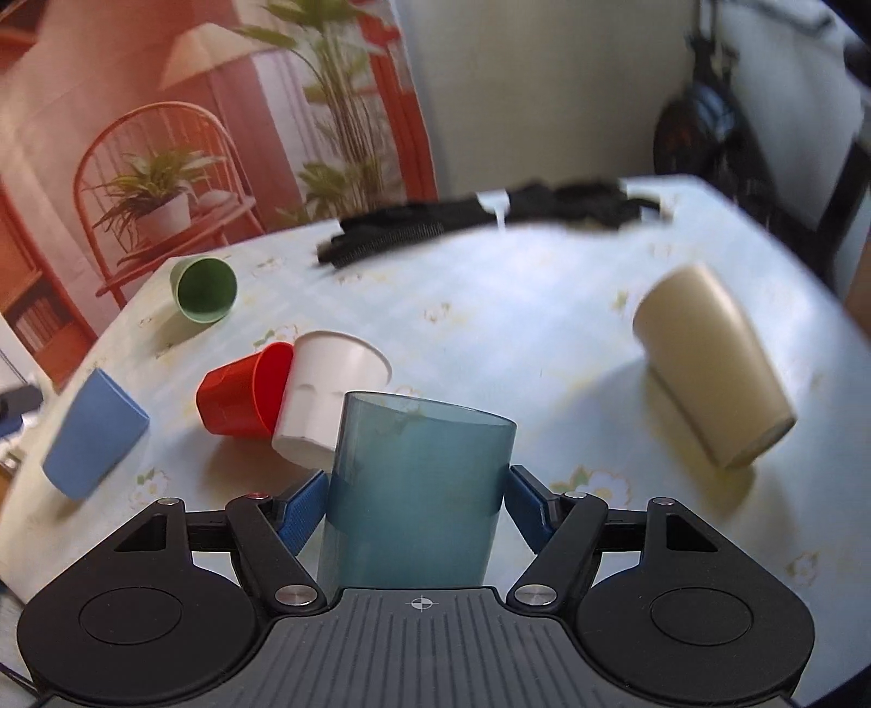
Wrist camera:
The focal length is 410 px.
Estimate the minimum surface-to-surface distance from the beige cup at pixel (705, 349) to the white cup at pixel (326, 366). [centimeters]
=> approximately 15 cm
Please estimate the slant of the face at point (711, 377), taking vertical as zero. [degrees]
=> approximately 44°
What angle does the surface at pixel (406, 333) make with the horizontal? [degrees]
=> approximately 0°
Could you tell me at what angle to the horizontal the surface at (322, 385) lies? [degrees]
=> approximately 21°
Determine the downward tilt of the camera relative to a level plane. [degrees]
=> approximately 43°
